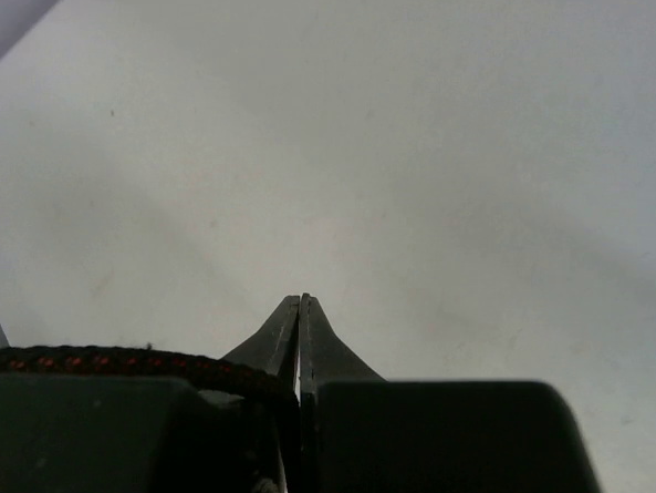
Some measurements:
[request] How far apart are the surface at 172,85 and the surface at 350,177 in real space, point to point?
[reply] 230 mm
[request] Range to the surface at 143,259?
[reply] 362 mm
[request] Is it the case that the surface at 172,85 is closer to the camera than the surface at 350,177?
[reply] nope
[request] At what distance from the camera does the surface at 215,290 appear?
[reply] 329 mm
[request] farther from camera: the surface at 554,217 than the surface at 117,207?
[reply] nope
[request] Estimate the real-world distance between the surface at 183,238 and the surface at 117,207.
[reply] 87 mm
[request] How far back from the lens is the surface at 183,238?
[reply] 358 mm
